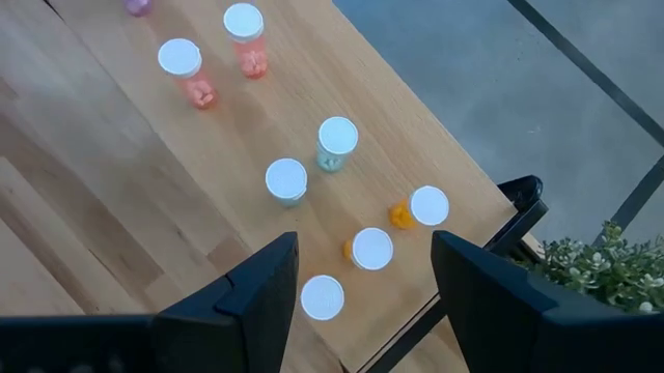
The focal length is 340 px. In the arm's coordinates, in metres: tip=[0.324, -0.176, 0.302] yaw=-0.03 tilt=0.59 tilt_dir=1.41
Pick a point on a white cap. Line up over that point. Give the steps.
White cap: at (322, 296)
Going straight down, the gripper lands at: (333, 256)
Gap right in the picture ≈ -0.011 m
Gap up in the picture ≈ -0.025 m
Picture right, in the arm's axes = (cos(yaw), sin(yaw)) = (cos(-0.03), sin(-0.03)) = (1.000, -0.030)
Picture up, in the arm's axes = (-sin(yaw), cos(yaw)) = (0.030, 1.000)
Move = gap right × picture right + gap up × picture up = -0.011 × (1.000, -0.030) + (-0.025) × (0.030, 1.000) = (-0.012, -0.025) m
New position = tip + move = (0.324, -0.176) + (-0.012, -0.025) = (0.312, -0.201) m
Length of the move = √((-0.012)² + (-0.025)²) = 0.028 m
Already lined up (within 0.02 m)? 0.028 ≥ 0.02, so no
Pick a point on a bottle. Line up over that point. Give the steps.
Bottle: at (181, 60)
Going straight down, the gripper lands at: (333, 256)
Gap right in the picture ≈ -0.107 m
Gap up in the picture ≈ 0.123 m
Picture right, in the arm's axes = (cos(yaw), sin(yaw)) = (cos(-0.03), sin(-0.03)) = (1.000, -0.030)
Picture up, in the arm's axes = (-sin(yaw), cos(yaw)) = (0.030, 1.000)
Move = gap right × picture right + gap up × picture up = -0.107 × (1.000, -0.030) + 0.123 × (0.030, 1.000) = (-0.103, 0.126) m
New position = tip + move = (0.324, -0.176) + (-0.103, 0.126) = (0.221, -0.050) m
Length of the move = √((-0.103)² + 0.126²) = 0.163 m
Already lined up (within 0.02 m)? 0.163 ≥ 0.02, so no
